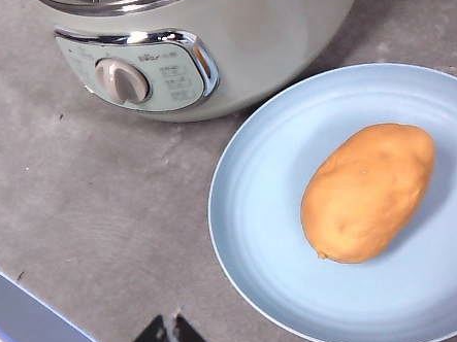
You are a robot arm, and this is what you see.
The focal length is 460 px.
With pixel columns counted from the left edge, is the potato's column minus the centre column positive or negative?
Positive.
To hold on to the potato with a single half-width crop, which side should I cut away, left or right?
Left.
